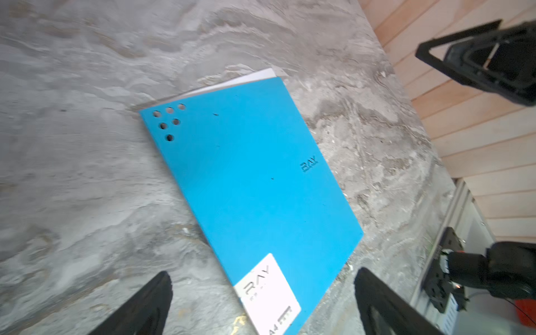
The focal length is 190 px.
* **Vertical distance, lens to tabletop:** 249mm
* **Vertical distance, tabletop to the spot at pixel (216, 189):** 18mm
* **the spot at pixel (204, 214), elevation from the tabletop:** 20mm
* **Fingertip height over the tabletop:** 155mm
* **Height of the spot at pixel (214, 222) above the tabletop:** 19mm
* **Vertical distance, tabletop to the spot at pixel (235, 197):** 17mm
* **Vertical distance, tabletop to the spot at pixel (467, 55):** 204mm
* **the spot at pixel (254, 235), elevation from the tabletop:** 16mm
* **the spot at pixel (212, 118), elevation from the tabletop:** 17mm
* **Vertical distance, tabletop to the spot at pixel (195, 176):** 20mm
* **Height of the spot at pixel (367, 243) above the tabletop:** 0mm
